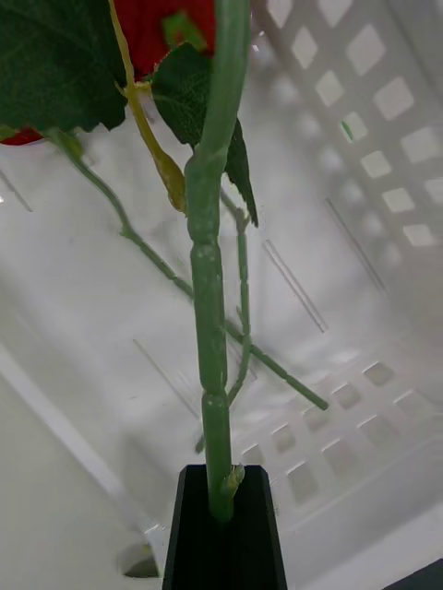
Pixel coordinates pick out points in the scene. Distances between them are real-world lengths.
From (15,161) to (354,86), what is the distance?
19.8 centimetres

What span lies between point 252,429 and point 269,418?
0.01 m

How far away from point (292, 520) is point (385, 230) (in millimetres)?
180

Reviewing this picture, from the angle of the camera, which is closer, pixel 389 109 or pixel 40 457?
pixel 389 109

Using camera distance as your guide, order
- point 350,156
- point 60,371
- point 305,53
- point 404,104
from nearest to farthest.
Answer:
point 404,104 < point 305,53 < point 350,156 < point 60,371

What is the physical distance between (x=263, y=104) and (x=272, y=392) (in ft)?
0.61

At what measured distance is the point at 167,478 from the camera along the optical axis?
26.1cm

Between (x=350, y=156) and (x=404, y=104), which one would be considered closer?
(x=404, y=104)

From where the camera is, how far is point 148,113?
21.7 cm

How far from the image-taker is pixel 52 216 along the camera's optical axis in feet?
0.74

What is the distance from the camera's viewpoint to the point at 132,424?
253 mm

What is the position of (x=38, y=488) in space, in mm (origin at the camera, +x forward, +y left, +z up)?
(273, 136, -146)

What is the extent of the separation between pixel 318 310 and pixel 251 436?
0.10 m

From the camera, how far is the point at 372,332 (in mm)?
245

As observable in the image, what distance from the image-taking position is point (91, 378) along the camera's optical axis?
0.808ft

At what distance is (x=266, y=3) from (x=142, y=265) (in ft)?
0.54

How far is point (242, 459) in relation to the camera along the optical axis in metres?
0.24

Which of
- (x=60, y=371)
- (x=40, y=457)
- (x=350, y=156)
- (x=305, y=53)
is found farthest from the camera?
(x=40, y=457)

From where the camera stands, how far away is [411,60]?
0.475ft

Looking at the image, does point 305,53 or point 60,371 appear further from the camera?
point 60,371

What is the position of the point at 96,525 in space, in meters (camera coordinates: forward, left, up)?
(0.281, 0.094, -0.179)

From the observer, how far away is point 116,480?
22.9 cm

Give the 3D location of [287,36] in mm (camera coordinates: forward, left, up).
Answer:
(198, -39, 143)
